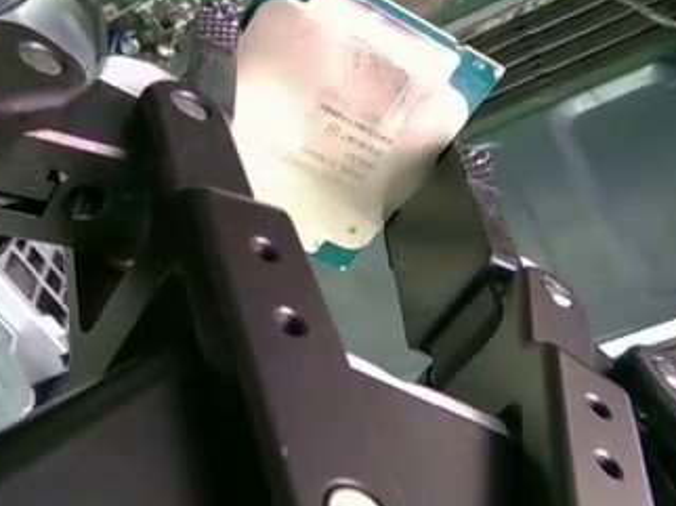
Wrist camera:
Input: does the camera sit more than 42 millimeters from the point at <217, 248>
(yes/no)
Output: yes
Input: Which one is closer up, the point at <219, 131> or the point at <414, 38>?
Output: the point at <219, 131>
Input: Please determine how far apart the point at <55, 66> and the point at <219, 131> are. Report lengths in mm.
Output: 23 millimeters
